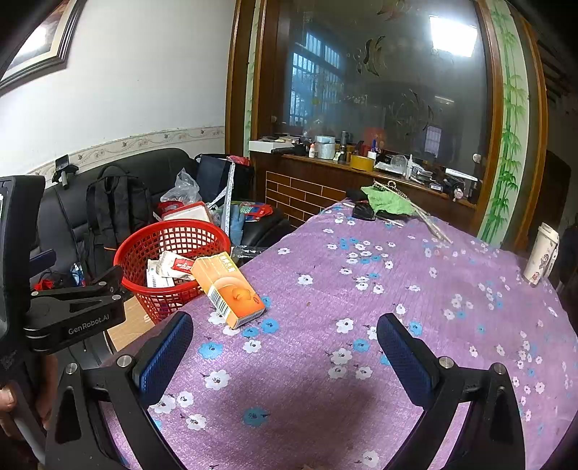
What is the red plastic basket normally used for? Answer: It is normally used for holding and carrying loose items.
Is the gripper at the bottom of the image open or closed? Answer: It is open.
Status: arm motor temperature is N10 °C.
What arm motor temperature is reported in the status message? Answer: The reported arm motor temperature is N10 °C.
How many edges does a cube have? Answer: Twelve edges.
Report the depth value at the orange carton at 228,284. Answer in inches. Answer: Roughly 11 inches.
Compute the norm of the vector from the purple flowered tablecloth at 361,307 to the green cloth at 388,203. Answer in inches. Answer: About 16 inches.
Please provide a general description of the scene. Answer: The scene shows an indoor room with a large table covered by a patterned cloth, on which a carton and a few other items rest. A basket of items and a black backpack are to the left, while a cluttered wooden counter stands beneath a large glass panel in the background. Black gripper parts are visible along the lower edge and left side of the image.
